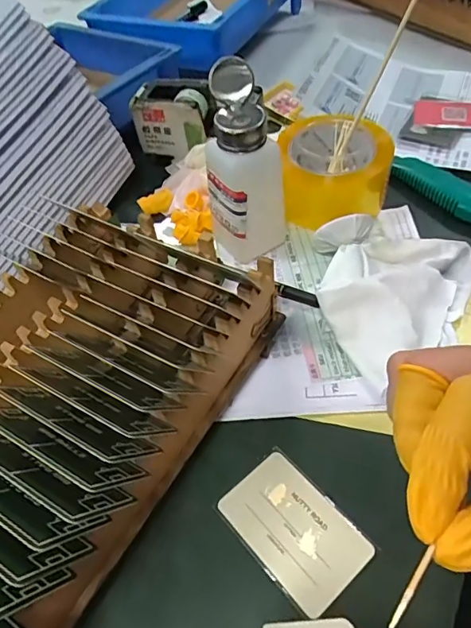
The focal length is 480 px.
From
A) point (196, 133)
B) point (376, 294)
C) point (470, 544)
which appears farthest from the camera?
point (196, 133)

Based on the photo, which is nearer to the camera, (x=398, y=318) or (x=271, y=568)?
(x=271, y=568)

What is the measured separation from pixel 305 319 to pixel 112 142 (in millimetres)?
262

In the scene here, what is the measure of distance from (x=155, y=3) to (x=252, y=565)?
913 millimetres

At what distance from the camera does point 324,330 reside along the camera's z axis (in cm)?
38.2

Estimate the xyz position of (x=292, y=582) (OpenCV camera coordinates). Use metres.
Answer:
(0.033, 0.154, 0.277)

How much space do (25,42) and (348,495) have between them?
16.76 inches

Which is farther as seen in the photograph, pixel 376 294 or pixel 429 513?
pixel 376 294

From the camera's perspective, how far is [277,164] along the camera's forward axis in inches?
15.58

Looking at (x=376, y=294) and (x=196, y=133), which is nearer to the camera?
(x=376, y=294)

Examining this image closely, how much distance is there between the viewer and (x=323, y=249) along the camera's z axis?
1.412 feet

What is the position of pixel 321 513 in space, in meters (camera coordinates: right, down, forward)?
(0.053, 0.124, 0.298)

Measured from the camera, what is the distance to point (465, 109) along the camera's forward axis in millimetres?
529

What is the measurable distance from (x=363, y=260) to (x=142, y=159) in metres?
0.28

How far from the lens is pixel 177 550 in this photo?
293 millimetres

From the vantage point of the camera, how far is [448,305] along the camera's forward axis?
0.39 metres

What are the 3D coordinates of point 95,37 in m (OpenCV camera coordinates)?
(-0.172, -0.339, 0.590)

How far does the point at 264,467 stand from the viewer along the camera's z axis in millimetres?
318

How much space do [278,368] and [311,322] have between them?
51 millimetres

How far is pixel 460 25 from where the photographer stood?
60.2 centimetres

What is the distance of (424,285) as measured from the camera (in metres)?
0.39

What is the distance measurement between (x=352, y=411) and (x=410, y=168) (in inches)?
10.72

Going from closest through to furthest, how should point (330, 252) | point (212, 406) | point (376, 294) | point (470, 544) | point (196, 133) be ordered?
point (470, 544) → point (212, 406) → point (376, 294) → point (330, 252) → point (196, 133)
